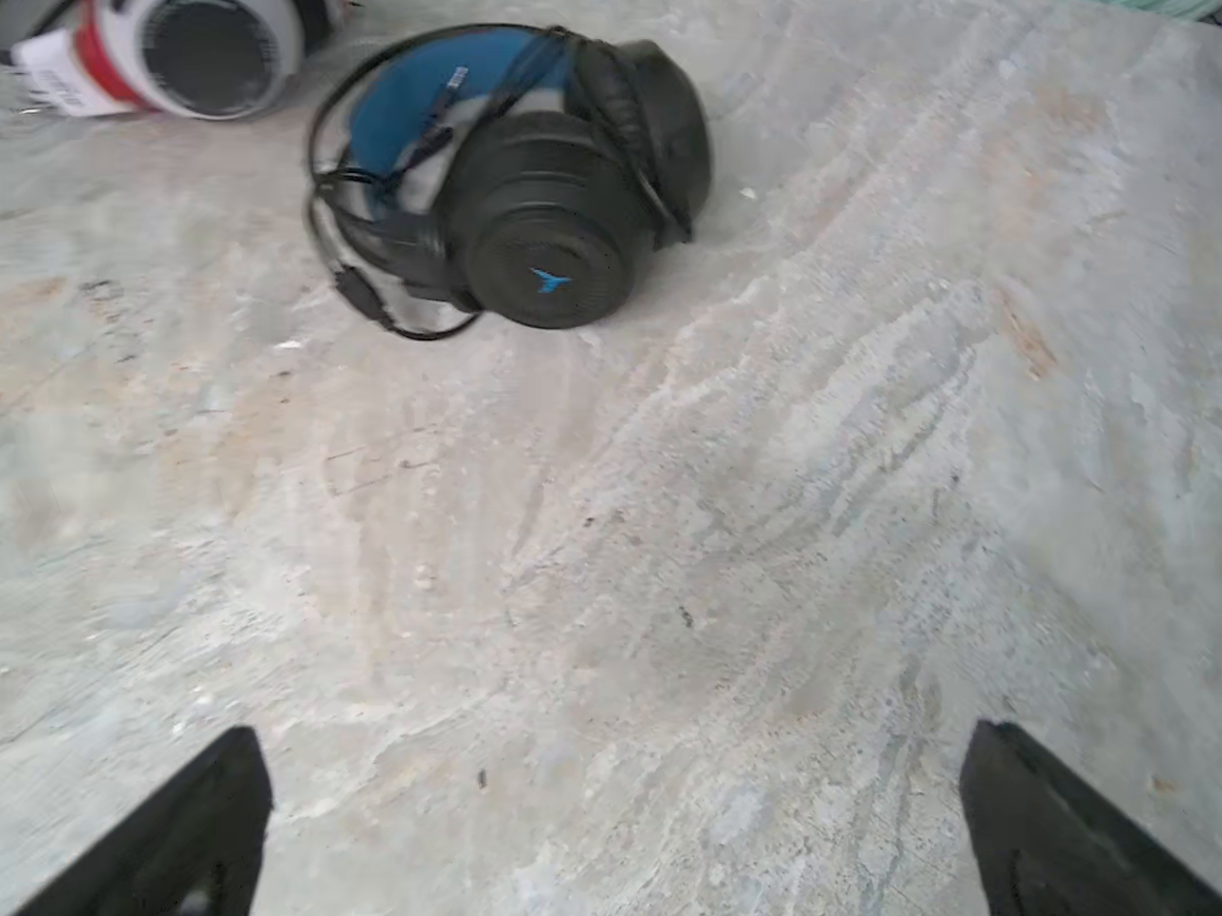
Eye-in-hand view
Question: Suppose the white tag located at (x=43, y=58) was accidentally set down in the black headset located at (x=578, y=186)'s spot. To return it, should it go right or left in this view?
1: left
2: right
Answer: 1

Question: Approaching the black headset located at (x=578, y=186) to sweep it over to the white tag located at (x=43, y=58): come at it from the left or right, in camera terms?
1: left
2: right
Answer: 2

